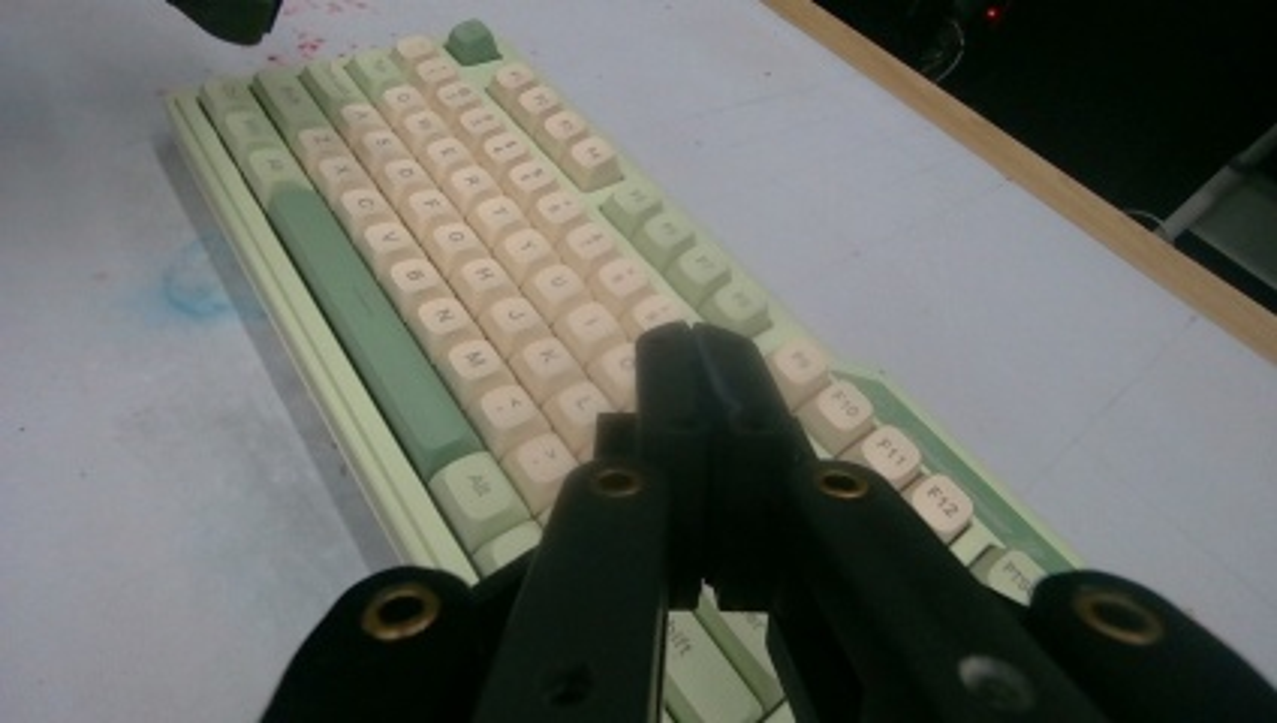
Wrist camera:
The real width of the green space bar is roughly 0.6 inches.
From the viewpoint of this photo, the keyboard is 8.5 inches away.
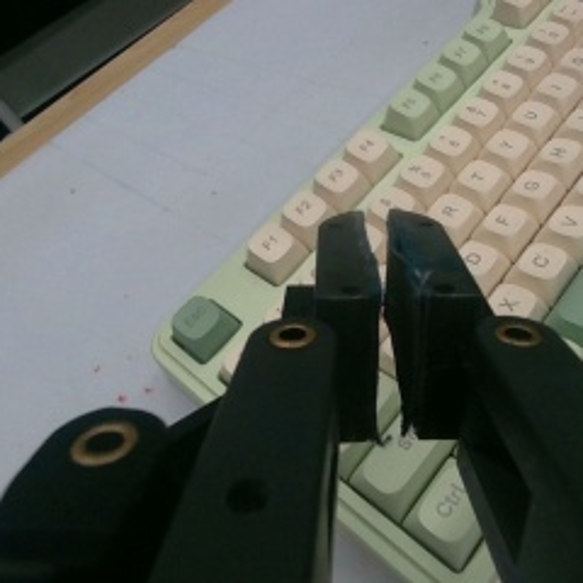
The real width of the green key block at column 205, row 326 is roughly 0.8 inches.
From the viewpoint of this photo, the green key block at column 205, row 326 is 7.0 inches away.
